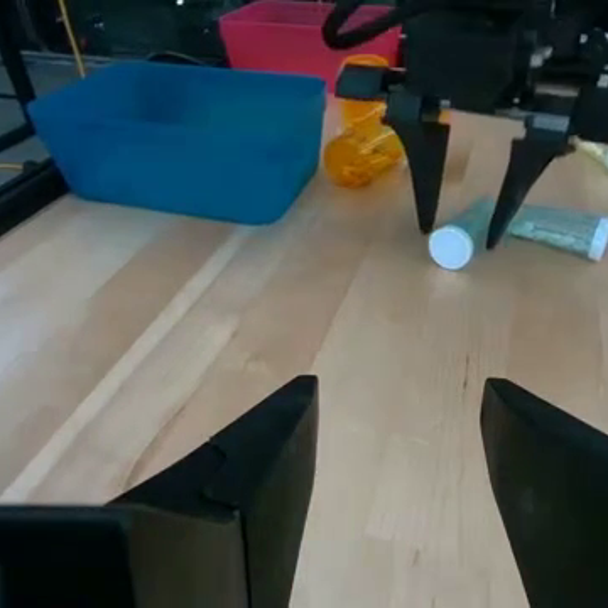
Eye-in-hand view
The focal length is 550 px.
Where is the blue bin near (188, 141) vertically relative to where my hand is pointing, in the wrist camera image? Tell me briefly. 38 millimeters up relative to the gripper axis.
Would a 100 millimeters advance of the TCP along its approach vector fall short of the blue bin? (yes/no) Yes
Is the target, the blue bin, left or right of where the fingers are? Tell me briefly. I'm going with left.
